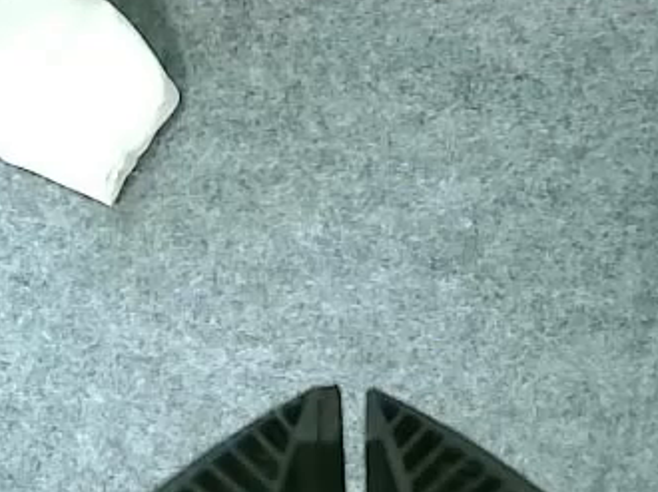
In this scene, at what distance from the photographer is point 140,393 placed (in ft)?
1.03

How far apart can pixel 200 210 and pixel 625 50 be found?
0.485 feet

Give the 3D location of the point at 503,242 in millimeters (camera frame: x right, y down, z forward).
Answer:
(54, -1, 275)

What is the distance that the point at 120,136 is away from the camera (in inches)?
12.22

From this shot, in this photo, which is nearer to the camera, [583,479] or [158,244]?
[583,479]

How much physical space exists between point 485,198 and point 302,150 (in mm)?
64

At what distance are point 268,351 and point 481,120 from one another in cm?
10.3

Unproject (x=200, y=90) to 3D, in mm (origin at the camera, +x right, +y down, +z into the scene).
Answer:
(-44, -53, 314)

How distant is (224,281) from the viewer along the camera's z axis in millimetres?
307

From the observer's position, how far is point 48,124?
1.037 feet

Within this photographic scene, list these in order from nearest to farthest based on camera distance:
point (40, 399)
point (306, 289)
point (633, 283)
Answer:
point (633, 283) < point (306, 289) < point (40, 399)

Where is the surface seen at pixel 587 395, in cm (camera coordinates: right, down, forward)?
(7.7, 4.5, 26.3)

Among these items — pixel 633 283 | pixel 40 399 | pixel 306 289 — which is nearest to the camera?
pixel 633 283

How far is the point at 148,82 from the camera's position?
0.31 meters

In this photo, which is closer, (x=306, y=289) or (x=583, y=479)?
(x=583, y=479)

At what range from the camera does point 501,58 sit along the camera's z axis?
0.28 m

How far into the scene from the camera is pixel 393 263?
0.940ft

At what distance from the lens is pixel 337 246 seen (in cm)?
29.4

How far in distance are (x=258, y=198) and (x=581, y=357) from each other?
0.12 meters

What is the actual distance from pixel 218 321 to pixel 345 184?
6.4cm

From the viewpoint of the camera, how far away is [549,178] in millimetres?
271

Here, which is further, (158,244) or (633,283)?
(158,244)

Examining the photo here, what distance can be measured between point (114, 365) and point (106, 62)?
10.3 centimetres
